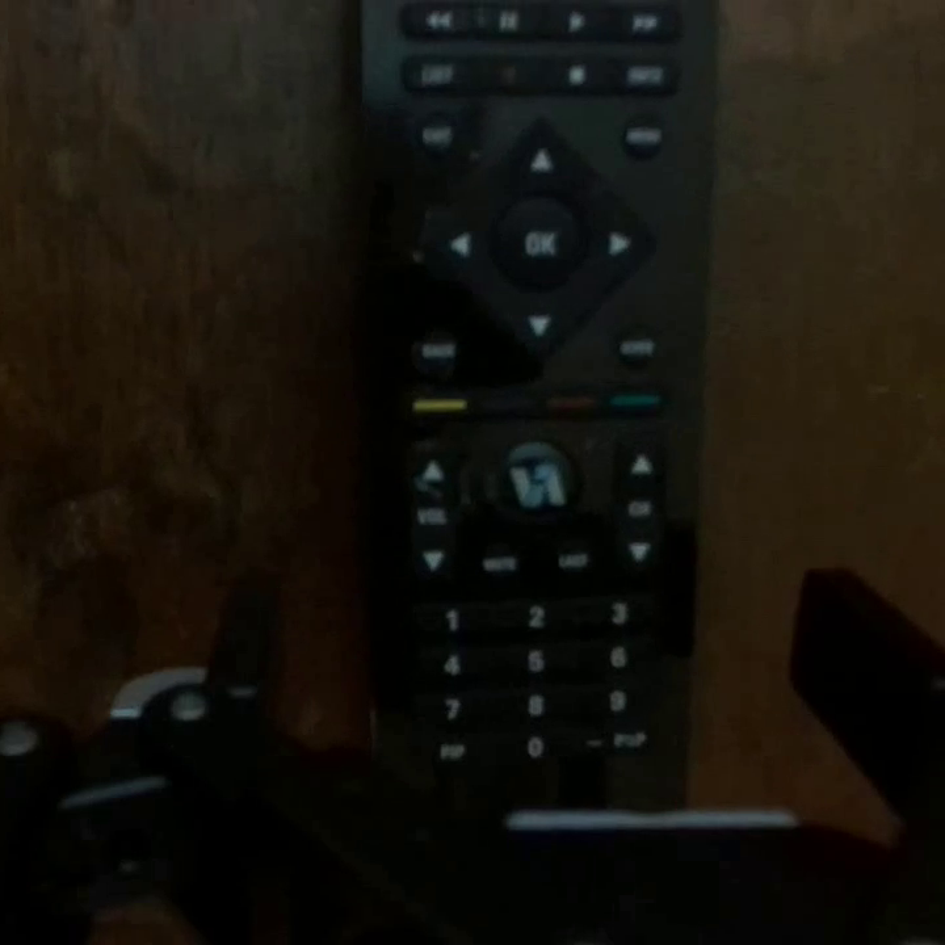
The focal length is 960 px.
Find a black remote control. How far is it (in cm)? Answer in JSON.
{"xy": [534, 100], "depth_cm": 14.4}
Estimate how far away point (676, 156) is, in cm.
14.8
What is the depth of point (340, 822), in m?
0.087
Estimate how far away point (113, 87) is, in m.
0.164
